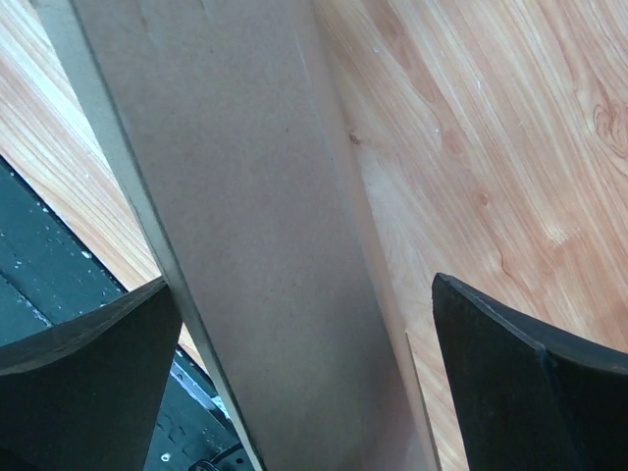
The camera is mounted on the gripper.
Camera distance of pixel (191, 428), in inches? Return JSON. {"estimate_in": 4.3}
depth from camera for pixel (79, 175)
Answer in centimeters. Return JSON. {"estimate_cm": 29.4}
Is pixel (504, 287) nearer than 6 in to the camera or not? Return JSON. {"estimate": false}
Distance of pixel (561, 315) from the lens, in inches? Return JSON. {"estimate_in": 13.6}
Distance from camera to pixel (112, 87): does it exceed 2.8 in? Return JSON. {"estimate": true}
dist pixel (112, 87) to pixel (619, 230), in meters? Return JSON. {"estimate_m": 0.364}
